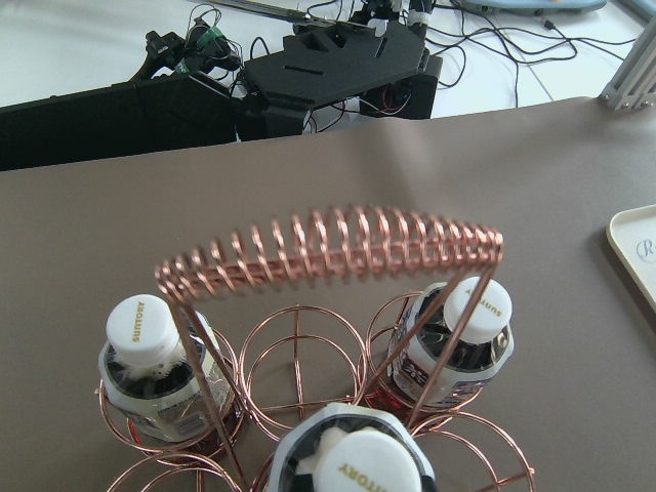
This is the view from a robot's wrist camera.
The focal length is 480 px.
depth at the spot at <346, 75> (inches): 24
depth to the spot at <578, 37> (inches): 36
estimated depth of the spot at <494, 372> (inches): 10
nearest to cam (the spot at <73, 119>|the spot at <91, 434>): spot at <91, 434>
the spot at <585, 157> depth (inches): 24
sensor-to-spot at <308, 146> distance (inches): 23
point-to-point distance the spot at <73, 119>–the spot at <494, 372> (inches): 21
